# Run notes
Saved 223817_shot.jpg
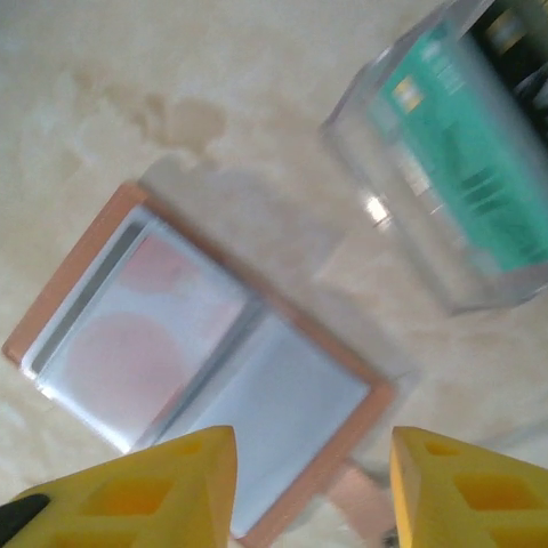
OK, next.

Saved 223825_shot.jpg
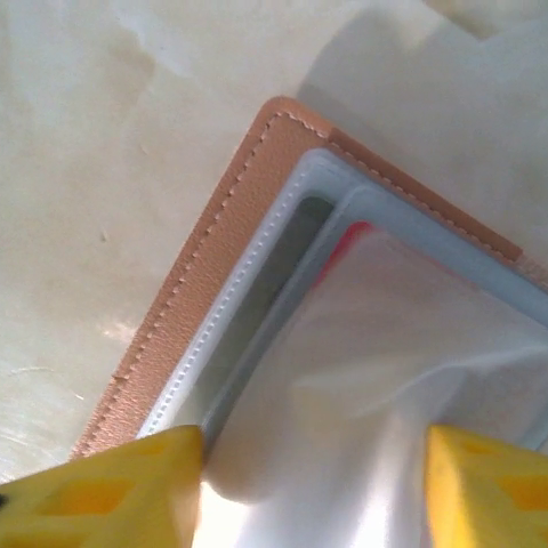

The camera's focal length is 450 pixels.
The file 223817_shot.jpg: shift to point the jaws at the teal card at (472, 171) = 6 centimetres to the right; 3 centimetres up
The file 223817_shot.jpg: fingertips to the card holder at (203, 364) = 12 centimetres
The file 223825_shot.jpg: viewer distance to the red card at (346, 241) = 8 centimetres
